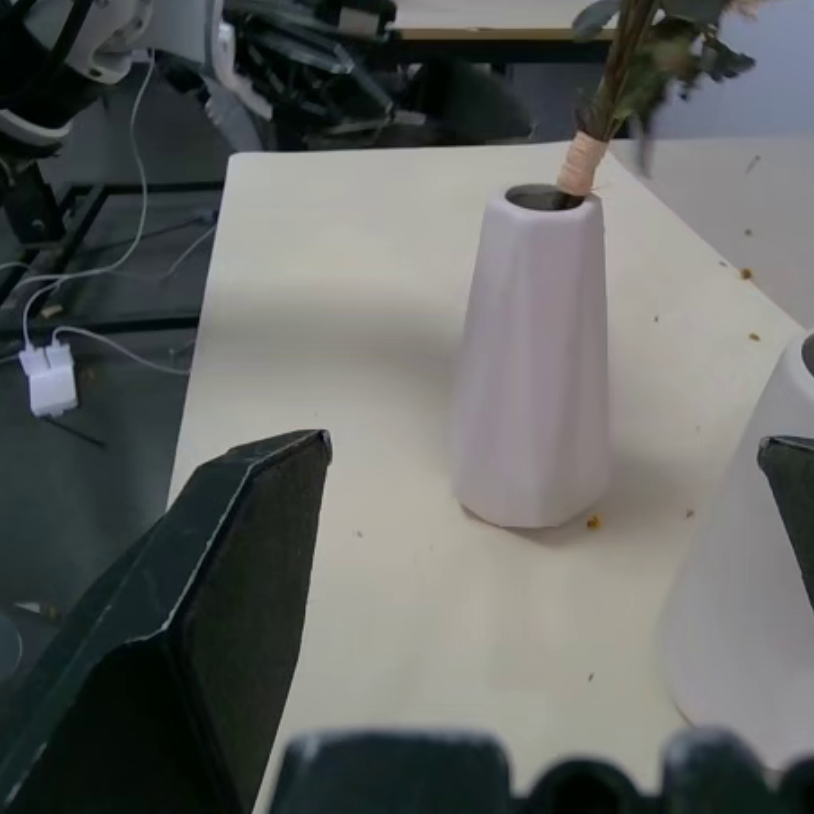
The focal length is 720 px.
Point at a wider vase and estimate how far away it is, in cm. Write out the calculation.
Position in the image: (532, 417)
Edge pixels: (531, 185), (531, 527)
Apparent size = 527 - 185 = 342 px
Actual size ≈ 14.1 cm
Distance = focal length * actual size / apparent size = 720 * 14.1 / 342 = 29.7 cm
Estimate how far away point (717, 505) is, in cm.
22.7
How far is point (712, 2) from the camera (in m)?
0.21
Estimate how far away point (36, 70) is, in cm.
31.5
